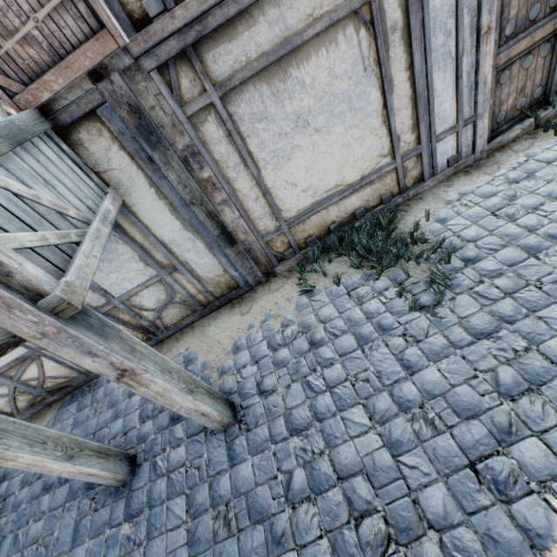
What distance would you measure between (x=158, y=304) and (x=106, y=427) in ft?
5.96

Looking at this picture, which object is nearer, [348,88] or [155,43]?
[155,43]

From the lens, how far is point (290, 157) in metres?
3.40

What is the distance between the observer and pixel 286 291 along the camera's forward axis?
4.08 m

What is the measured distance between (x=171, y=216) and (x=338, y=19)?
2.67 m

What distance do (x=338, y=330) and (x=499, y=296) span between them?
164 centimetres

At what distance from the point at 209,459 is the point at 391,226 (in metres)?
3.64

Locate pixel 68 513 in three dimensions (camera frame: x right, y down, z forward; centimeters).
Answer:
(-246, 275, 326)

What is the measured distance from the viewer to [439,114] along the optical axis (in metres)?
3.58

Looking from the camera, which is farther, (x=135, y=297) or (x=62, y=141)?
(x=135, y=297)

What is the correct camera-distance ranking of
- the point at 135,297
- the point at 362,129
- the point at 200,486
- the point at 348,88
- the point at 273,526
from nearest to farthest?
the point at 273,526 → the point at 200,486 → the point at 348,88 → the point at 362,129 → the point at 135,297

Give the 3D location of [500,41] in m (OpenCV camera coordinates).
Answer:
(2.63, -2.80, 3.29)

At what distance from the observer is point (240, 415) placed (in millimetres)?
3127

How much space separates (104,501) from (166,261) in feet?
9.38

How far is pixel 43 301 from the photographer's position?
1612 millimetres

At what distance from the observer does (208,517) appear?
8.54 ft

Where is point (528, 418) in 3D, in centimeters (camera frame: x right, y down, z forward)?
(189, 106, 211)

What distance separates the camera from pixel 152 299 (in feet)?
13.3

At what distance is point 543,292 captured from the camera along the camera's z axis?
8.58 feet

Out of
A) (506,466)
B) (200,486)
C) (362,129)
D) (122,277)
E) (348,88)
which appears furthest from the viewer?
(122,277)

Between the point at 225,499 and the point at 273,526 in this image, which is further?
the point at 225,499

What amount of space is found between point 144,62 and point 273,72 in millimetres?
1206

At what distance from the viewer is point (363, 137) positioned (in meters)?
3.49
